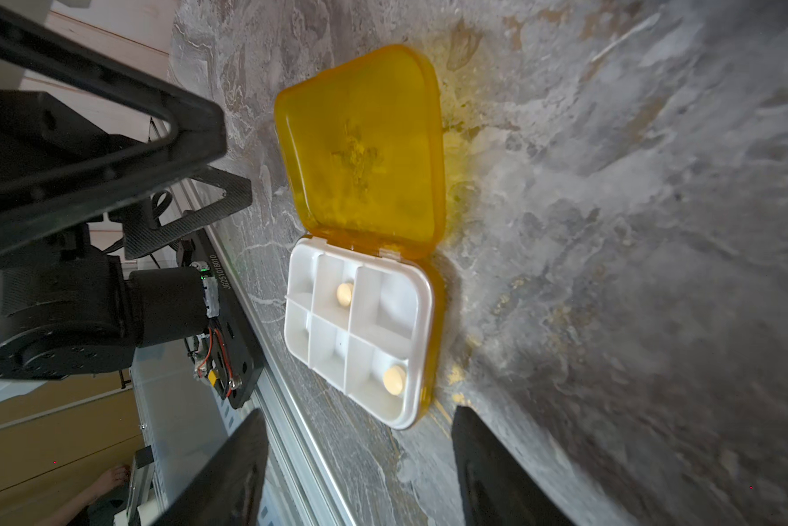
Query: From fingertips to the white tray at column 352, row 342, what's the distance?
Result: 42 millimeters
